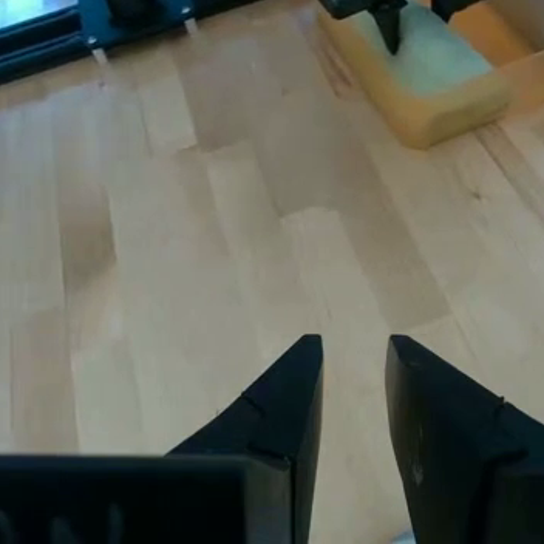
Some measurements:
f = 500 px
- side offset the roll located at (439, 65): 94 millimeters right
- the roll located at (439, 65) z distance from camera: 409 millimeters
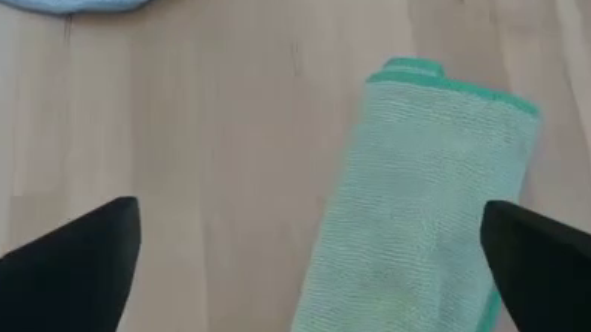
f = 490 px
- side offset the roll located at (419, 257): 70 millimeters right
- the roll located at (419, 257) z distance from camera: 247 millimeters
